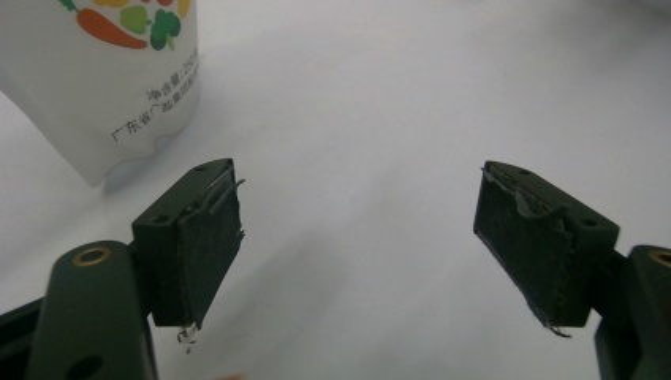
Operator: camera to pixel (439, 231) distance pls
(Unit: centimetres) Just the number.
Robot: 15.1
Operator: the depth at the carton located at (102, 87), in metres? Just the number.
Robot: 0.119
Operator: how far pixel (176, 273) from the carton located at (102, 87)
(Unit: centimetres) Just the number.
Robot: 8.6
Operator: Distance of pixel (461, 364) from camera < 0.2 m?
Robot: Yep
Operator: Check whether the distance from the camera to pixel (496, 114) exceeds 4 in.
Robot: Yep
